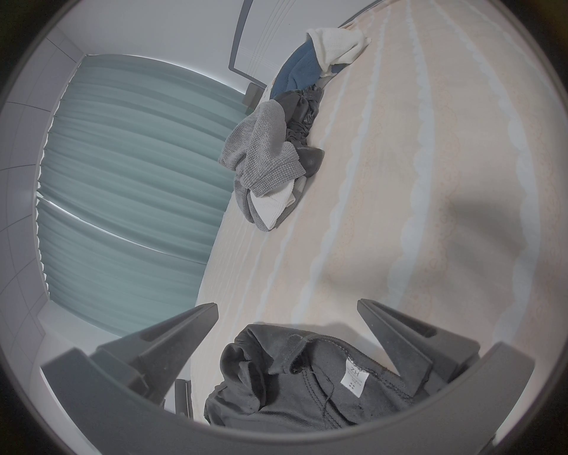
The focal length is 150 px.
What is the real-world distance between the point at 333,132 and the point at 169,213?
1.505m

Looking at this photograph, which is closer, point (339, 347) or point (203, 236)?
point (339, 347)

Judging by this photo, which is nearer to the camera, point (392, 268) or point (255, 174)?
point (392, 268)

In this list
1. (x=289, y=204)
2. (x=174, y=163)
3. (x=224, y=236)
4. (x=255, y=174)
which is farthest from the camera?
(x=174, y=163)

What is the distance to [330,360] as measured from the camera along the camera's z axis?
0.093 m

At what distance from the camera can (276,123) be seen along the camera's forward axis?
0.212 m

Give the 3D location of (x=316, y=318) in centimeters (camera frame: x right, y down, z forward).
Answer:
(3.0, 8.4, 12.7)

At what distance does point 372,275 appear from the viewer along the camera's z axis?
0.100 meters

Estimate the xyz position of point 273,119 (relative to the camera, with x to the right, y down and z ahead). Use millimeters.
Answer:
(-16, -172, 212)

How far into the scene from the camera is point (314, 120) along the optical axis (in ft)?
0.897

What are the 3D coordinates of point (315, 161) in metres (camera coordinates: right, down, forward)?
(0.044, -0.091, 0.201)

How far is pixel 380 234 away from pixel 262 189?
154 mm

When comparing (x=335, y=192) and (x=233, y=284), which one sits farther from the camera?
(x=233, y=284)

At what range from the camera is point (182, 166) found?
3.739 ft

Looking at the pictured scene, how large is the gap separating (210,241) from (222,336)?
1246mm

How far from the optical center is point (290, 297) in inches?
6.64

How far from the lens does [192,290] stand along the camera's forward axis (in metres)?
1.484

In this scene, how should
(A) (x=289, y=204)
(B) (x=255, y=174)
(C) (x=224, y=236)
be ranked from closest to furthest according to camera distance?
(B) (x=255, y=174) → (A) (x=289, y=204) → (C) (x=224, y=236)

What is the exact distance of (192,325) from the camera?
0.063 m

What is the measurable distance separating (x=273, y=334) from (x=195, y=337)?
11.2 centimetres

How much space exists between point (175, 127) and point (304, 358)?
1.643 metres

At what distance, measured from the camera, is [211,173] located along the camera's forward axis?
1267 millimetres

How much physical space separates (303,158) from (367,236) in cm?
13.7
